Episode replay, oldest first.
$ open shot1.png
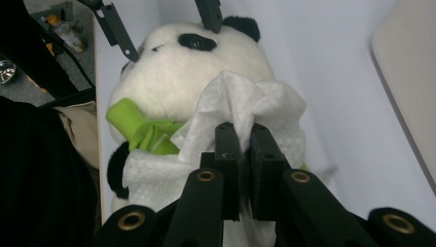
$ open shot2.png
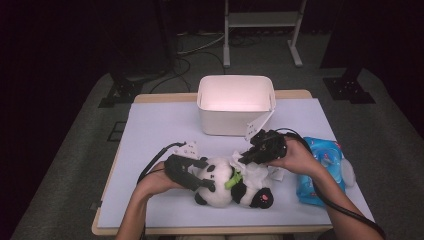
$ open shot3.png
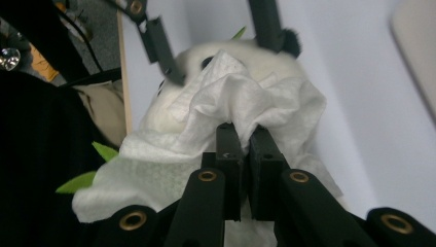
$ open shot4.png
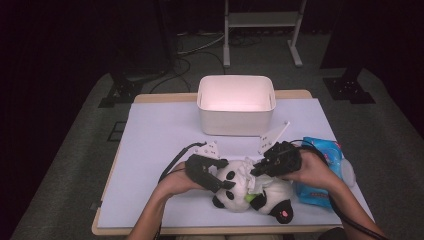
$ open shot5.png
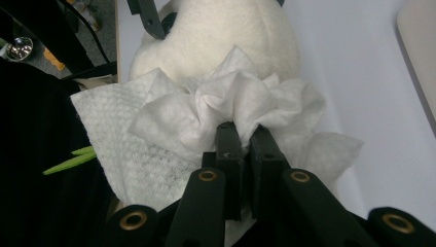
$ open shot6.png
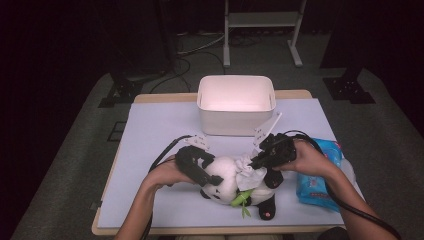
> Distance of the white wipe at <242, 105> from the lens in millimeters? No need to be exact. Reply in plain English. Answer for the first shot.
94 millimetres, roughly.
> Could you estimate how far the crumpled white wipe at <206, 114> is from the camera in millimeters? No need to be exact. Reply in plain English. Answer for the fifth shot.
The depth is 103 millimetres.
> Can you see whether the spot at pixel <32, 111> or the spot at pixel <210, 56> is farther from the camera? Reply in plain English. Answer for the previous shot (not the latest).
That's the spot at pixel <32, 111>.
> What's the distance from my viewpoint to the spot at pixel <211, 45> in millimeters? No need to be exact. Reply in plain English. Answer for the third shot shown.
About 160 millimetres from the camera.
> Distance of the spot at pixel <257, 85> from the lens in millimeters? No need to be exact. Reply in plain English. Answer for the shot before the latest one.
Estimated at 99 millimetres.
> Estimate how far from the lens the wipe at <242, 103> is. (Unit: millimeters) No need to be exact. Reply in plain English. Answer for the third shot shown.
The camera is 98 millimetres from the wipe at <242, 103>.
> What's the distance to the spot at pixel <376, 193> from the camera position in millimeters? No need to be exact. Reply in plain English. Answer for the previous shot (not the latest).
It's roughly 206 millimetres from the lens.
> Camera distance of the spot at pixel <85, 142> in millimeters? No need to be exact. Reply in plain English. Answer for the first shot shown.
I'd say 337 millimetres.
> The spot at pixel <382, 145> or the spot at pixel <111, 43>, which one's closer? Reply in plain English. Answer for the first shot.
The spot at pixel <111, 43> is in front.
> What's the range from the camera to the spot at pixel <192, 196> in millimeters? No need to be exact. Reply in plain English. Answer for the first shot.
Roughly 60 millimetres from the viewpoint.
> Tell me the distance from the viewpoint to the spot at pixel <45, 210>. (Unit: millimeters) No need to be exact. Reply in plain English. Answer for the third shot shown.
About 255 millimetres from the camera.
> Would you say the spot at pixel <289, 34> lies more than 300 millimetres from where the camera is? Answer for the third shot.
No
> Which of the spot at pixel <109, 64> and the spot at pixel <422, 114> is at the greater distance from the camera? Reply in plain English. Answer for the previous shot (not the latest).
The spot at pixel <109, 64> is the more distant one.
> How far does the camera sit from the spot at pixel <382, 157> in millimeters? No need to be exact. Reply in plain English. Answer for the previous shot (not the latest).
Its depth is about 215 millimetres.
